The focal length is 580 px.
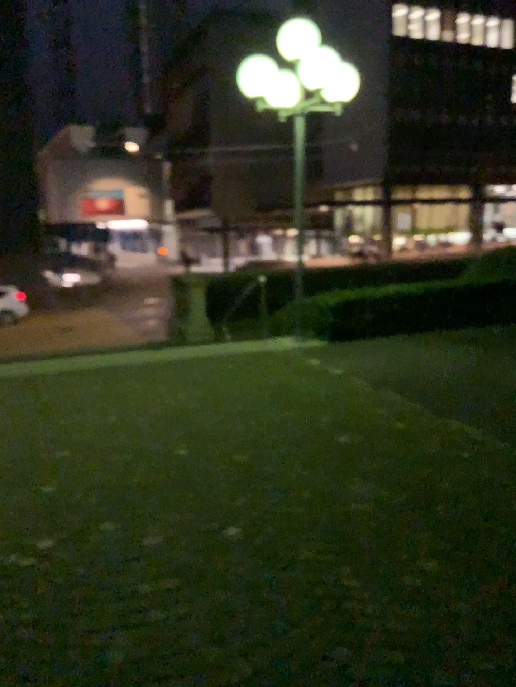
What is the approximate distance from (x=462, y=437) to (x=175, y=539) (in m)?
2.38

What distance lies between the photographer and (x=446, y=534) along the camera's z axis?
297 cm

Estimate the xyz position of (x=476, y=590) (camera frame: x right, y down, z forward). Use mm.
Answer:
(936, 1090, 2496)

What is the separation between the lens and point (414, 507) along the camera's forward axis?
3.26 metres

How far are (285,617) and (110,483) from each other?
67.5 inches

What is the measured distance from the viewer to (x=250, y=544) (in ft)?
9.59

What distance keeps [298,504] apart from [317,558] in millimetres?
563

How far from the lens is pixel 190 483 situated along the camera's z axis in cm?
368

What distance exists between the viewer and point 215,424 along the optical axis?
15.9 ft

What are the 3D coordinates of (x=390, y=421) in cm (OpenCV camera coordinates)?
(108, 69, 473)

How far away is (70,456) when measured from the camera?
4.17 m

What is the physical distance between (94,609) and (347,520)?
53.4 inches

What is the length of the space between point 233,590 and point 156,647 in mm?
445

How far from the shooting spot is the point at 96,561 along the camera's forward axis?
9.22 feet

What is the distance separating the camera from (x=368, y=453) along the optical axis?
4.06 metres

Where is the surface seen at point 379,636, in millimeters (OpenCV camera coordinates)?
(469, 1153, 2240)

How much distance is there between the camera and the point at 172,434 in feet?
15.1
